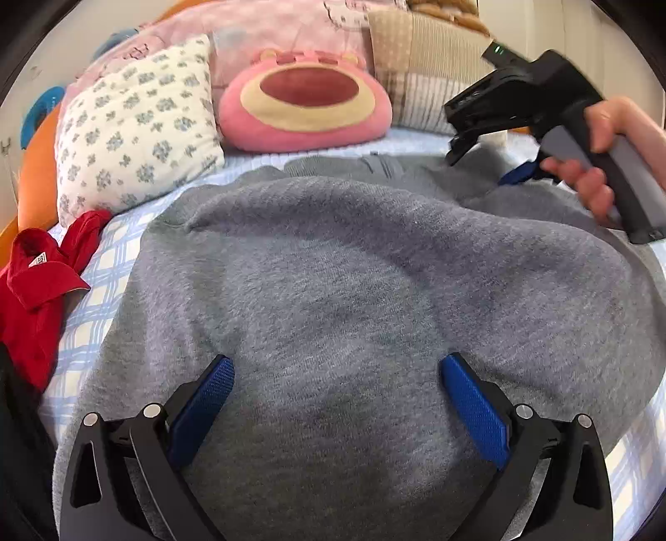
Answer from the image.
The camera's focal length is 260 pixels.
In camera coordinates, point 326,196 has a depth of 12.6cm.
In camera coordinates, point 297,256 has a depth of 13.1cm.
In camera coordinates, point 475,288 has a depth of 10.5cm.
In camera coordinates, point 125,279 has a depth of 20.8cm.
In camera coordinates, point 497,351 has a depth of 9.3cm.
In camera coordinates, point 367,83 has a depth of 38.1cm.
